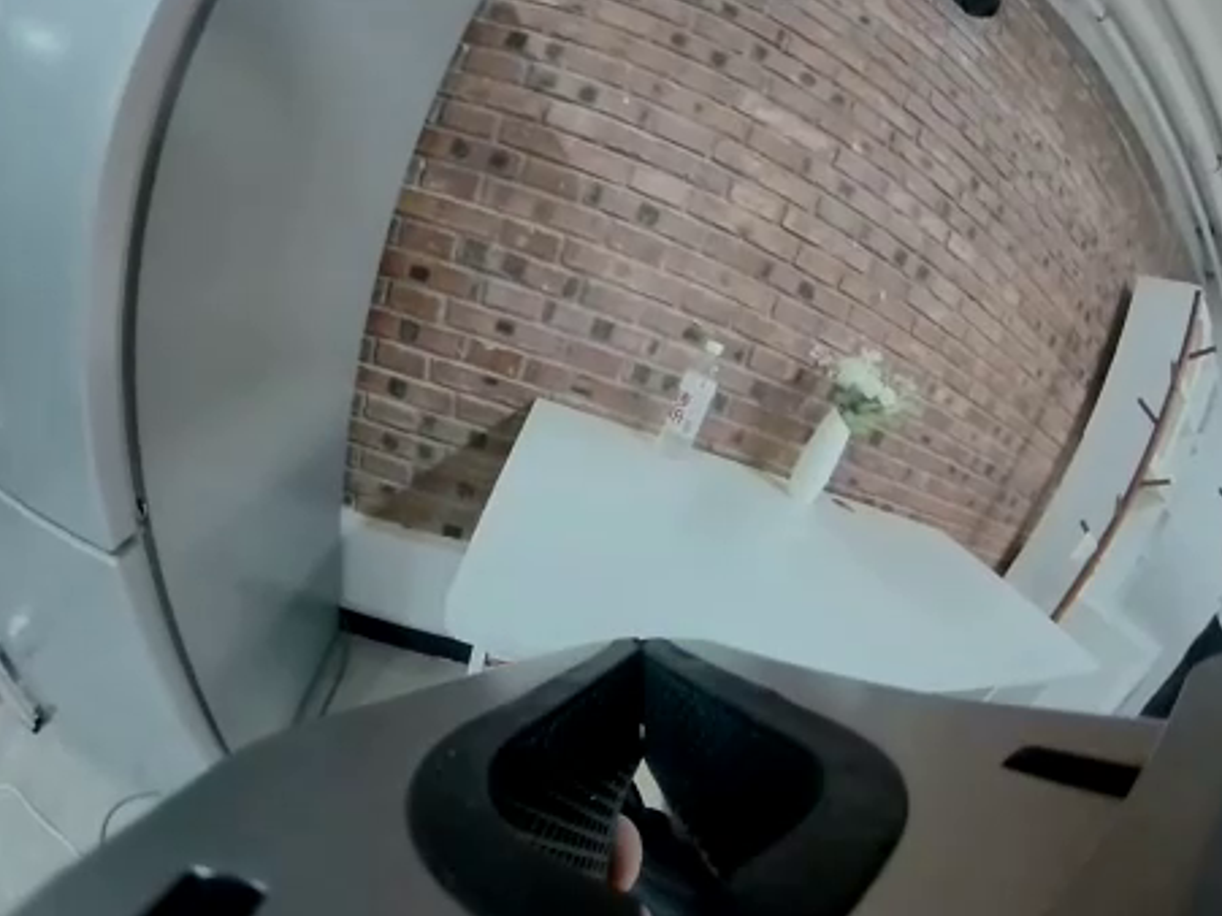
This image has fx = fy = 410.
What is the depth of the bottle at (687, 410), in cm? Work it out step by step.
True size ~ 20.9 cm
Endpoints: (671, 451), (716, 343)
Apparent size = sqrt((716 - 671)**2 + (451 - 343)**2) = 117 px
Distance from the camera = focal length * true size / apparent size = 410 * 20.9 / 117 = 73.2 cm
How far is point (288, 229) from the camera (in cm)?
33.5
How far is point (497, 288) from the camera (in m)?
0.711
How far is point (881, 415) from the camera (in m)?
0.701
